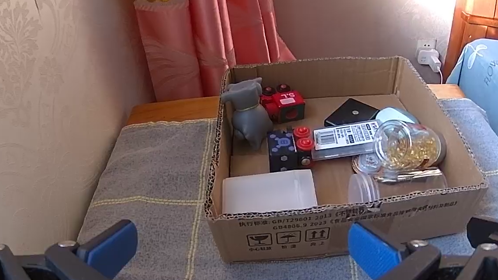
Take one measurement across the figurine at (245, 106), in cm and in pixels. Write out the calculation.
Actual size ≈ 7.9 cm
Edge pixels: (239, 82), (256, 150)
Size in pixels = √((256 - 239)² + (150 - 82)²) = 70 px
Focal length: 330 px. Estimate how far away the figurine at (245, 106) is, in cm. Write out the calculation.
Depth = focal length · actual size / size in pixels = 330 · 7.9 / 70 = 37.2 cm
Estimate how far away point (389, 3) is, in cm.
99.3
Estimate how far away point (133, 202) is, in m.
0.351
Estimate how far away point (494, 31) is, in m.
0.806
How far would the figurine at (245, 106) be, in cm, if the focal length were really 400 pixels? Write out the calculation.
Depth = focal length · actual size / size in pixels = 400 · 7.9 / 70 = 45.1 cm
